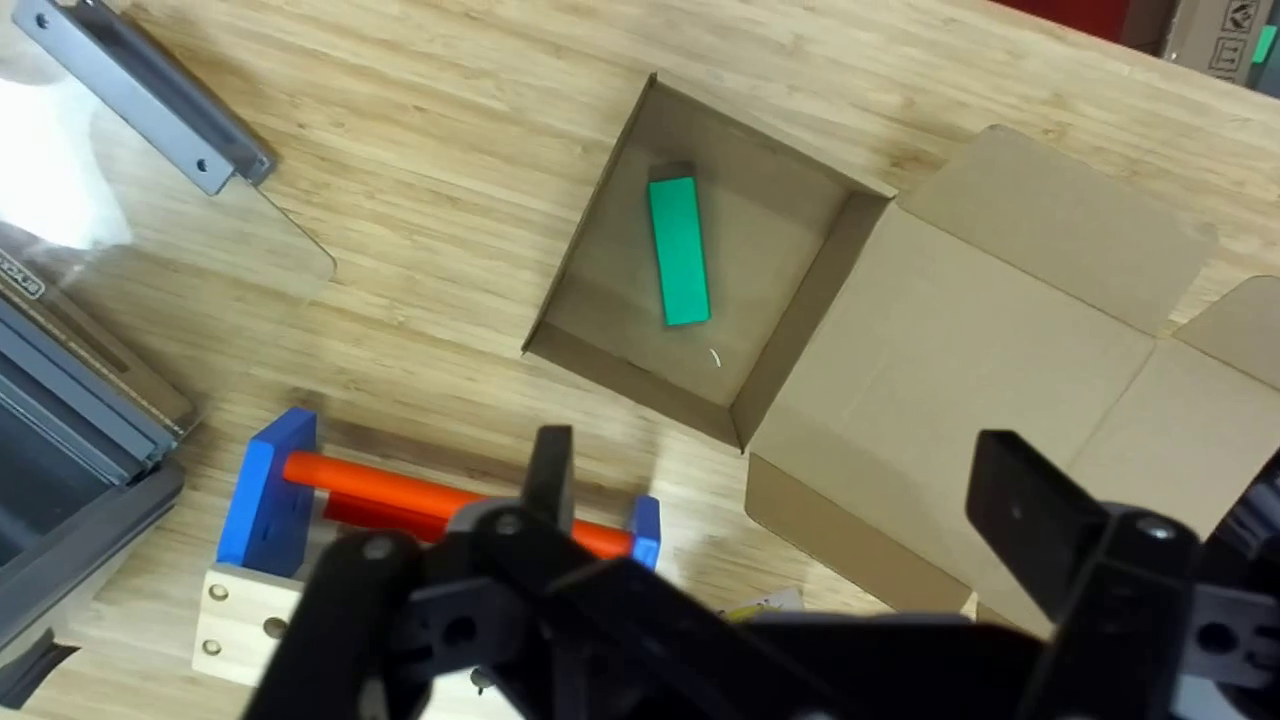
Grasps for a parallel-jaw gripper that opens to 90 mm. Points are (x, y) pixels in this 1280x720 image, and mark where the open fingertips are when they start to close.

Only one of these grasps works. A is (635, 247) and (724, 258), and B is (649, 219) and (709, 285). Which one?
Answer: A

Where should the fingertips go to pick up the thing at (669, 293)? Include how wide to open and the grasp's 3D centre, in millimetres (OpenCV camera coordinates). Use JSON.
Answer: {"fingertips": [[641, 254], [717, 243]], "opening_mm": 50, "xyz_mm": [25, -73, 470]}

